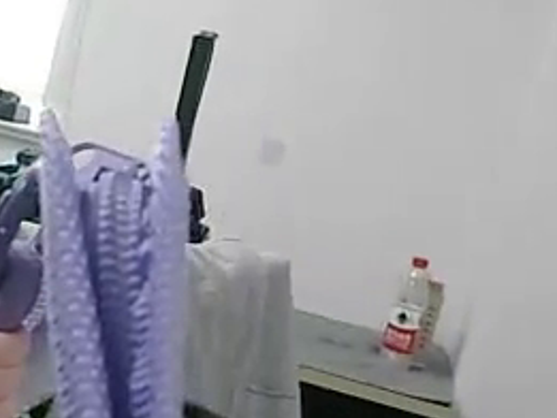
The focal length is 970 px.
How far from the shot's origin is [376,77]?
74.37 inches

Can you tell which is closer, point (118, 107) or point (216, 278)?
point (216, 278)

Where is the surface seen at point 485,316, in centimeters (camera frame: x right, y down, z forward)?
(33.7, 17.8, 162.1)

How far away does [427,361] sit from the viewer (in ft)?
5.631

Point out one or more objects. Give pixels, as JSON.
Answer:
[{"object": "purple pouch", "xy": [118, 295]}]

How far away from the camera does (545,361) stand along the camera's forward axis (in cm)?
154.7

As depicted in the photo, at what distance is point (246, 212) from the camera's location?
1.928 metres

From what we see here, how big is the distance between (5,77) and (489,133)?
108.2cm

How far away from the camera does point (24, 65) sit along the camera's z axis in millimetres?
2166

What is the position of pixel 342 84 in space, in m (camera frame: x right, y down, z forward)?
(0.123, -0.242, 1.899)

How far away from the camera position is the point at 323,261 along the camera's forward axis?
74.63 inches

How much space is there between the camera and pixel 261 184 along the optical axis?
1.924m

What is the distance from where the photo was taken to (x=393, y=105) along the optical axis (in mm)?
1880

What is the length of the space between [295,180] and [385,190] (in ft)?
0.571

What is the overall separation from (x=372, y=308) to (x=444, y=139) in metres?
0.348

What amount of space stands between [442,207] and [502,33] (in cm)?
34.1

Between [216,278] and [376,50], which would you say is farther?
[376,50]
